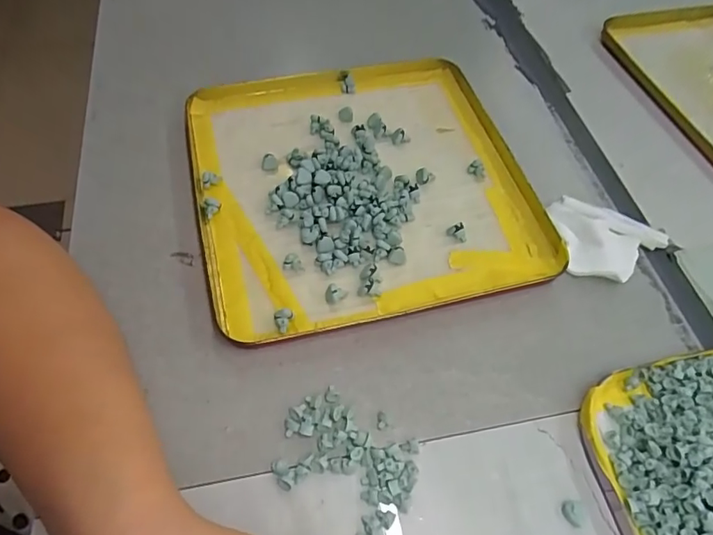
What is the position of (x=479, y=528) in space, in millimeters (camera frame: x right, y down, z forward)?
(64, 137, 266)

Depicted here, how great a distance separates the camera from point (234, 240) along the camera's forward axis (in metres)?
0.353

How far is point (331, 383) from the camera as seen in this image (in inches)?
11.80

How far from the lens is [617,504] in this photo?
0.267 m

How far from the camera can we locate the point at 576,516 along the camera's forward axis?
266 mm

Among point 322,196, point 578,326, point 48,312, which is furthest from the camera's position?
point 322,196

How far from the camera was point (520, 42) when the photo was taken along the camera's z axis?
510mm

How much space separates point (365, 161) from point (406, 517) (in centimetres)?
25.1

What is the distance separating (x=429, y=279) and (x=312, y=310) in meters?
0.082

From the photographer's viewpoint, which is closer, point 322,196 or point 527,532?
point 527,532

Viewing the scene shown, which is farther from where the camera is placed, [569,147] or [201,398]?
[569,147]

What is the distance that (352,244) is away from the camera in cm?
34.6

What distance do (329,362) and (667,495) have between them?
0.636 ft

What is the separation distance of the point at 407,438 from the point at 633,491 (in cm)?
12.2

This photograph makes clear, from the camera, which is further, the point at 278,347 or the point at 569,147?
the point at 569,147

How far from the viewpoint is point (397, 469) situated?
0.273 meters

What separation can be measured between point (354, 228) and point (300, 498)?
17.4cm

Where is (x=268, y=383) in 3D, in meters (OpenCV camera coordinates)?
(-0.051, 0.067, 0.297)

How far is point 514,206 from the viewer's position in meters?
0.385

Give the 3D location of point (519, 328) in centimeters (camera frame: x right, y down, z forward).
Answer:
(10.6, 4.0, 33.2)

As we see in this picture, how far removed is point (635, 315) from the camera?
0.340 metres

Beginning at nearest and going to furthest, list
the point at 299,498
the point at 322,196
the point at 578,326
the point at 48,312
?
the point at 48,312 → the point at 299,498 → the point at 578,326 → the point at 322,196

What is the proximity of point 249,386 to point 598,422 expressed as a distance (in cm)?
20.1
